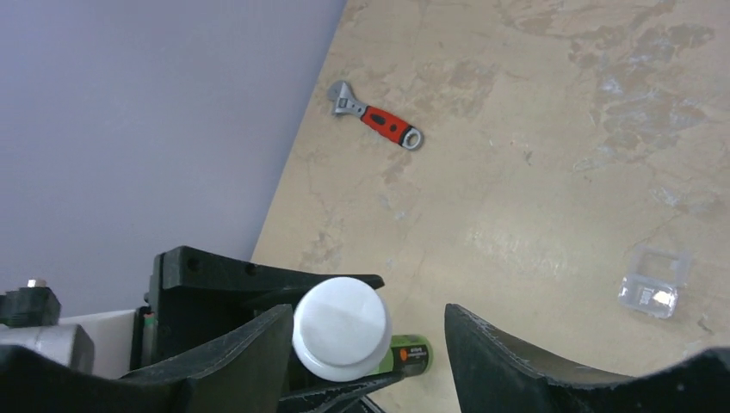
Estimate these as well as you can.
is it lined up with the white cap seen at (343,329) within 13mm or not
No

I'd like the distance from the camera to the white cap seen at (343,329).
It's about 165mm away.

